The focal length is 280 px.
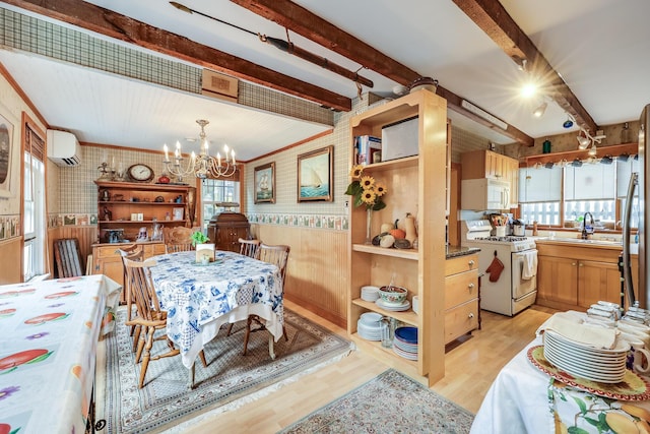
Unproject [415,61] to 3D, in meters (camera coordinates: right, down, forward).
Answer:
(0.74, -1.26, 2.23)

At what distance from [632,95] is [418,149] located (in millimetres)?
2628

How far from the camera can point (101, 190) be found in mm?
4168

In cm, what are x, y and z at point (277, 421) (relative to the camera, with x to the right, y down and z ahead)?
(-29, 126, 170)

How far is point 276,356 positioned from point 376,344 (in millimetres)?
885

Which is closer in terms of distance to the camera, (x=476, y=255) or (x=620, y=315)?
(x=620, y=315)

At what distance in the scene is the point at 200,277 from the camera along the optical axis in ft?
6.89

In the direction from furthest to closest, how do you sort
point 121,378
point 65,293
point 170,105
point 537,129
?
point 537,129
point 170,105
point 121,378
point 65,293

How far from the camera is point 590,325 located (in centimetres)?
89

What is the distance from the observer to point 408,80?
235 cm

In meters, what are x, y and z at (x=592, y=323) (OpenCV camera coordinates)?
(0.95, 0.38, 0.97)

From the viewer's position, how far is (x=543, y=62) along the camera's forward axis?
2.14 metres

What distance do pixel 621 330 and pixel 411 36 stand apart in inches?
76.3

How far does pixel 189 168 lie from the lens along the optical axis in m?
4.68

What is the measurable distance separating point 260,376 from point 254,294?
63 centimetres

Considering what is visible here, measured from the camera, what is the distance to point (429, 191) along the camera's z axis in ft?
6.45

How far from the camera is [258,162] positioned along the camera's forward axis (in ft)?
16.5

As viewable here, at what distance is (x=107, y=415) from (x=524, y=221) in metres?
5.48

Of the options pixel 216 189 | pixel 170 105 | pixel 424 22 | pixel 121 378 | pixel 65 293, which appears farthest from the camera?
pixel 216 189

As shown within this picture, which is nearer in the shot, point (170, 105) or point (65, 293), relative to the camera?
point (65, 293)

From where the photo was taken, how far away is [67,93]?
238cm

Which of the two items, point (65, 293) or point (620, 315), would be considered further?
point (65, 293)

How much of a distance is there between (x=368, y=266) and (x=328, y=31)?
1969mm
